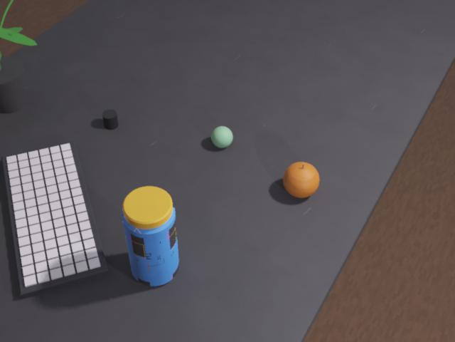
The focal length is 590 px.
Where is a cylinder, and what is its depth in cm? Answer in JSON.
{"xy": [110, 119], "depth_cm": 110.6}
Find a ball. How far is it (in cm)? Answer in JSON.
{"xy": [222, 137], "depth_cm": 106.7}
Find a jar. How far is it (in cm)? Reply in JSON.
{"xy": [151, 235], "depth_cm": 79.2}
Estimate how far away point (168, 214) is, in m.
0.793
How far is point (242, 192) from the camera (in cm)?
102.1
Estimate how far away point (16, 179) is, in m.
1.010
